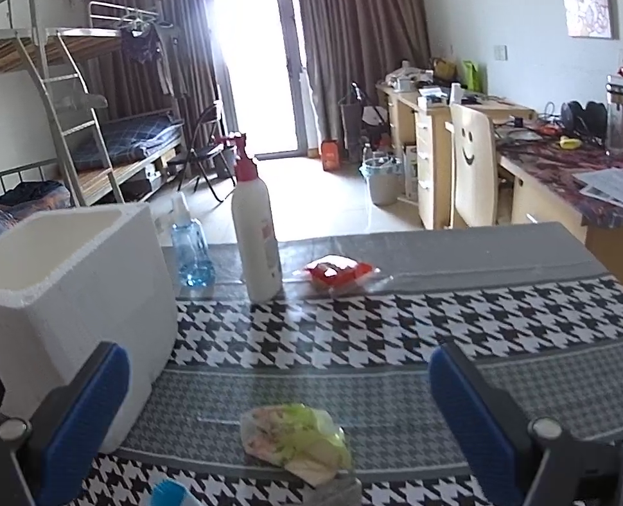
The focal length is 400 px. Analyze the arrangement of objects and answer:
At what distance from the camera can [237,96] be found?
372.6 cm

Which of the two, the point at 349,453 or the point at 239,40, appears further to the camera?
the point at 239,40

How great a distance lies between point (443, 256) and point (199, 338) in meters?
0.331

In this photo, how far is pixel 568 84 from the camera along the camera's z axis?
4.157 feet

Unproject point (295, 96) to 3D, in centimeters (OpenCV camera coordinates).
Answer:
(-14.6, -155.3, 370.9)

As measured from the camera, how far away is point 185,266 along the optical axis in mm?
506

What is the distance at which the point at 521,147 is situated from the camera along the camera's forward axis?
0.988 m

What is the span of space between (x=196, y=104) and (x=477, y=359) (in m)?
3.779

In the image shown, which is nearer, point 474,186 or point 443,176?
point 474,186

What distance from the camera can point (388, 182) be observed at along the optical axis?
262.2 cm

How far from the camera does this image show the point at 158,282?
360mm

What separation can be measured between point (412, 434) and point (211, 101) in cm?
379.2

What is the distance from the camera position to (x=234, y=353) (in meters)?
0.390

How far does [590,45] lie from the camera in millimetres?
1038

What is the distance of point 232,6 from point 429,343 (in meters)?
3.968

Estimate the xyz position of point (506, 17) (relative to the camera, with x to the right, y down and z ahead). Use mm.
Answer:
(1082, -1238, 1651)

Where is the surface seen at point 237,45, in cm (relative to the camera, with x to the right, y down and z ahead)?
(-70.8, -205.9, 348.5)

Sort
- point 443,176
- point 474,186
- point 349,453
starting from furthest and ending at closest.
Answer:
1. point 443,176
2. point 474,186
3. point 349,453

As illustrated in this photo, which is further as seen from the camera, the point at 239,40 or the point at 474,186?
the point at 239,40

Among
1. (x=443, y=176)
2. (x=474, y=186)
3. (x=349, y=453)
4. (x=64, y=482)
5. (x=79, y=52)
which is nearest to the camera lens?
(x=64, y=482)

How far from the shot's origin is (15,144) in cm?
236.2

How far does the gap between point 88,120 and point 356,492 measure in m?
2.267

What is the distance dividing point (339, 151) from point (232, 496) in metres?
3.488
